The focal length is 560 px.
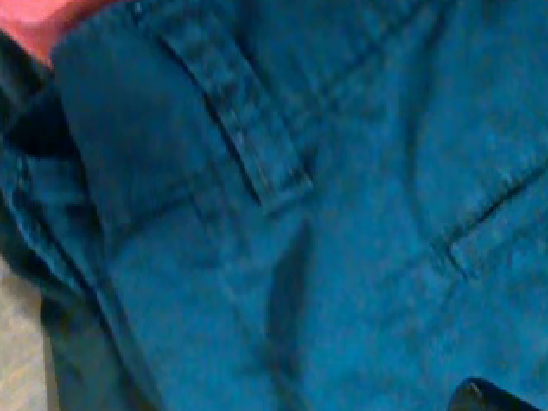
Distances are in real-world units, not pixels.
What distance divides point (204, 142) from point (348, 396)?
0.264ft

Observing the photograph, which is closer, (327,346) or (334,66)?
(334,66)

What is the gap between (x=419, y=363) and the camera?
6.20 inches

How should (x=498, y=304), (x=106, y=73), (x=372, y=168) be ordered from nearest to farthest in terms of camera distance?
1. (x=106, y=73)
2. (x=372, y=168)
3. (x=498, y=304)

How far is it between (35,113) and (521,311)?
0.457 ft

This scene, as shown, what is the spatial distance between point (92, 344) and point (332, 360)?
6.6 centimetres

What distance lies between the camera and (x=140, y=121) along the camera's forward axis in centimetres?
11.6

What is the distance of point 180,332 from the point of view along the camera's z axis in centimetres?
13.5

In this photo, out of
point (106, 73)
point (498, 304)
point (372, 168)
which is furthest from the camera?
point (498, 304)

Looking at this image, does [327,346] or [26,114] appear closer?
[26,114]

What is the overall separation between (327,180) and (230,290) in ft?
0.114

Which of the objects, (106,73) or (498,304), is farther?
(498,304)

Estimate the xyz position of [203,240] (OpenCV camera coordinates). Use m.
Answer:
(-0.016, 0.008, 0.127)

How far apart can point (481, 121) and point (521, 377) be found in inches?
2.99

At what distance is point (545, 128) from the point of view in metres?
0.155

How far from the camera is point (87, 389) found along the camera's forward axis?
16.1 cm

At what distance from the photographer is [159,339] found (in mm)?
135

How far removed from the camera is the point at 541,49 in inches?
5.84

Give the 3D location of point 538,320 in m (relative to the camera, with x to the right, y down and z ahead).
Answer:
(0.073, 0.032, 0.168)

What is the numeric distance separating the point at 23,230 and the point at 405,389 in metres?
0.109

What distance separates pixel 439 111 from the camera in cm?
14.0

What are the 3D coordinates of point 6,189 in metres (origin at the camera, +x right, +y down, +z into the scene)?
(-0.063, -0.004, 0.126)

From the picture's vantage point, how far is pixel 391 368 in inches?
6.11
